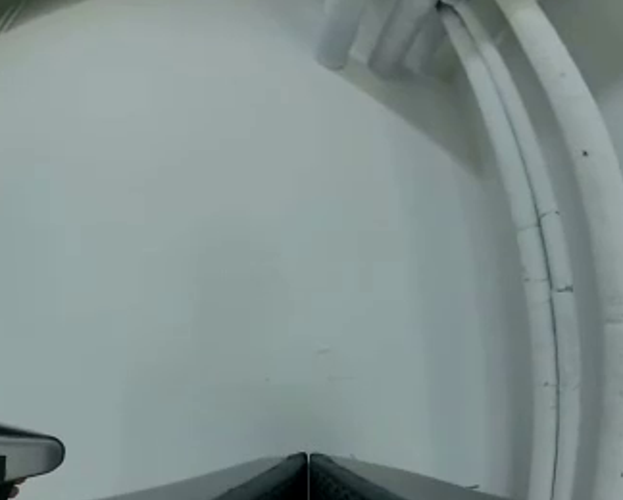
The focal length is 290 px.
**Question:** How far back from the lens is point column 429, row 345? Round it.
**Answer:** 76 centimeters

**Question:** Work out how far point column 420, row 283 is from the camera's viewpoint. Round it.
**Answer:** 81 centimeters

**Question:** distance from point column 393, row 327 to point column 508, row 422? Round it.
**Answer:** 53 centimeters

